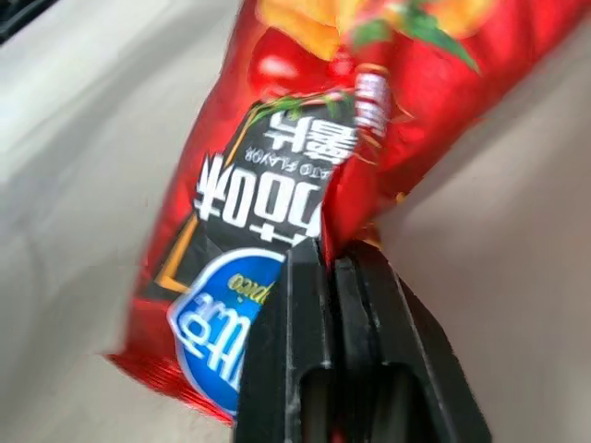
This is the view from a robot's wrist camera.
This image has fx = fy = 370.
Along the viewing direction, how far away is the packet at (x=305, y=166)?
107 millimetres

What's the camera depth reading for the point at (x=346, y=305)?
65 millimetres

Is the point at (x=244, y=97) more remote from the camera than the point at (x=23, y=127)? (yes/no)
no

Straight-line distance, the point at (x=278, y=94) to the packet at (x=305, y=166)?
33 millimetres

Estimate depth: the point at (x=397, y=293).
67 millimetres

